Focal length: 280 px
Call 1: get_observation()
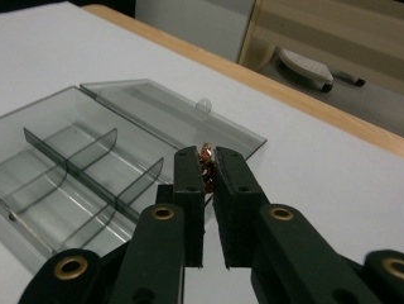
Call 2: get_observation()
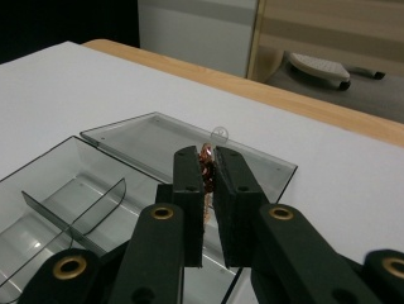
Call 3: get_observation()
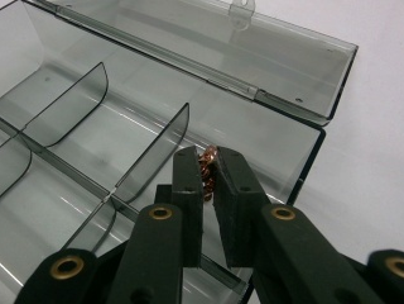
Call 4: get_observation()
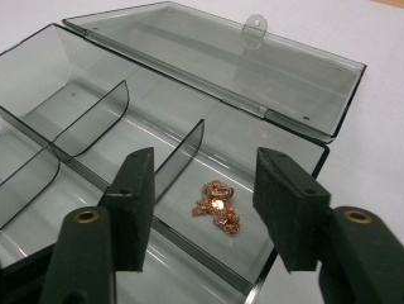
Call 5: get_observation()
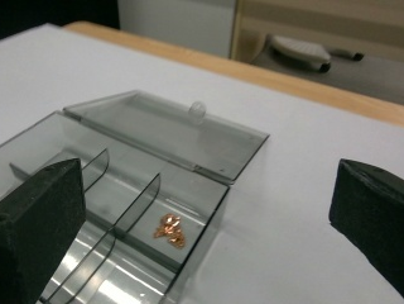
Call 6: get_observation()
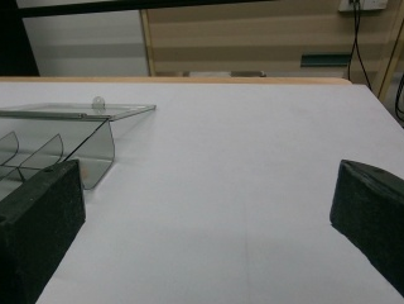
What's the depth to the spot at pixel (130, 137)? about 307 mm
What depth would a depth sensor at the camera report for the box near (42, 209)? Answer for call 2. about 204 mm
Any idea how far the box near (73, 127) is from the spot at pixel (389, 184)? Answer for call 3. about 172 mm
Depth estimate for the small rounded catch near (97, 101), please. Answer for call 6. about 378 mm
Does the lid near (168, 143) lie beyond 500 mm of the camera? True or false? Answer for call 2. false
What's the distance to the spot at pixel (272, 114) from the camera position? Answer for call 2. about 360 mm
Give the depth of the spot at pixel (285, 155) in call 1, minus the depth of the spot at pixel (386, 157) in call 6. 63 mm
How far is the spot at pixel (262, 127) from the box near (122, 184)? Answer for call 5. about 170 mm
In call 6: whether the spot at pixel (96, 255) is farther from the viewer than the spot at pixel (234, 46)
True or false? false
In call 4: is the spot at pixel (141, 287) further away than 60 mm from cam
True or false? true
